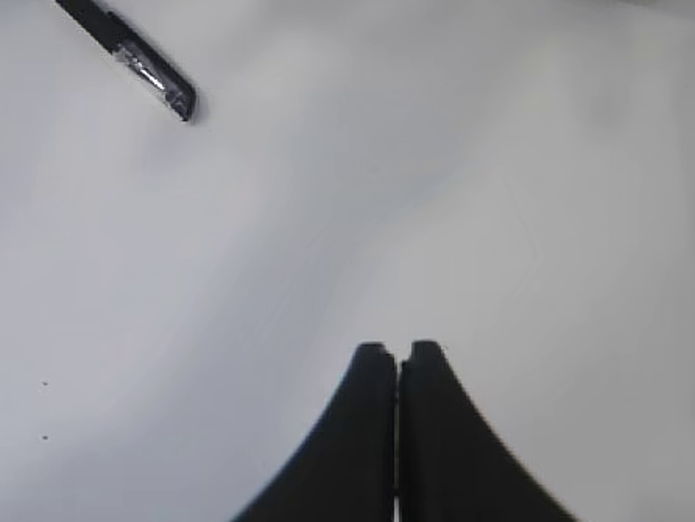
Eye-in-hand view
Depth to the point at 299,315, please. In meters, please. The camera is 0.331m from the point at 299,315.
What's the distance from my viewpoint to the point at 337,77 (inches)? Roughly 12.8in from the viewpoint.
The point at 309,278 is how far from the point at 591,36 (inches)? Just about 6.5in.
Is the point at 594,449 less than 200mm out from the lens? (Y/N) N
